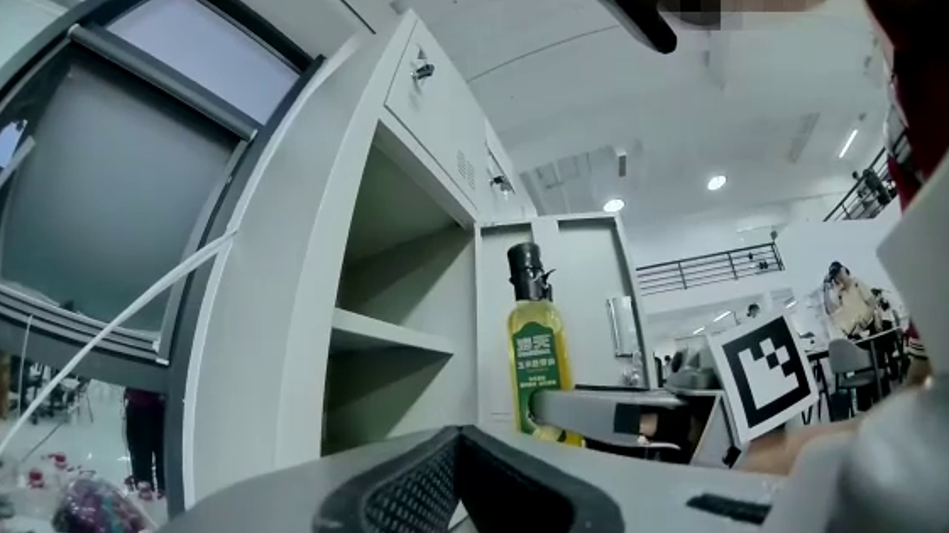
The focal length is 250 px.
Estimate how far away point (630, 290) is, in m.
0.358
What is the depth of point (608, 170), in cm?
392.0
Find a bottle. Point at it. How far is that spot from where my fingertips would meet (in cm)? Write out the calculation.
Where the fingertips would meet: at (465, 419), depth ≈ 11.0 cm
Bottle: at (535, 327), depth ≈ 20.0 cm
Forward = object depth - fingertip depth = 20.0 - 11.0 = 9.0 cm
Right of the fingertips ≈ 6.3 cm
Down from the fingertips ≈ -3.3 cm
Distance = √(forward² + right² + down²) = √(9.0² + 6.3² + (-3.3)²) = 11.5 cm
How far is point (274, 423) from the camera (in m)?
0.132
